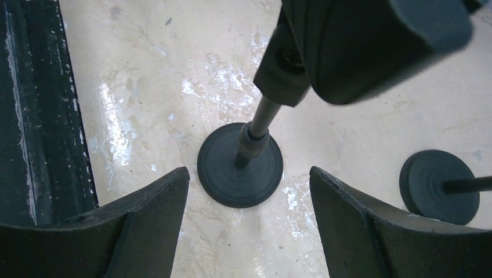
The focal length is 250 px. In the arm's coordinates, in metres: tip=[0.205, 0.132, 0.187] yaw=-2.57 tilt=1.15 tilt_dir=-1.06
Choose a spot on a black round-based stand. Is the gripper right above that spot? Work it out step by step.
Black round-based stand: pixel (239, 187)
Going straight down, the gripper lands at: (231, 209)
Gap right in the picture ≈ 0.009 m
Gap up in the picture ≈ 0.024 m
Picture right, in the arm's axes = (cos(yaw), sin(yaw)) = (cos(-2.57), sin(-2.57)) = (-0.841, -0.541)
Picture up, in the arm's axes = (-sin(yaw), cos(yaw)) = (0.541, -0.841)
Move = gap right × picture right + gap up × picture up = 0.009 × (-0.841, -0.541) + 0.024 × (0.541, -0.841) = (0.005, -0.025) m
Target = tip + move = (0.205, 0.132) + (0.005, -0.025) = (0.210, 0.107) m
Distance to move = √(0.005² + (-0.025)²) = 0.025 m
Lined up (within 0.02 m)? 0.025 ≥ 0.02, so no
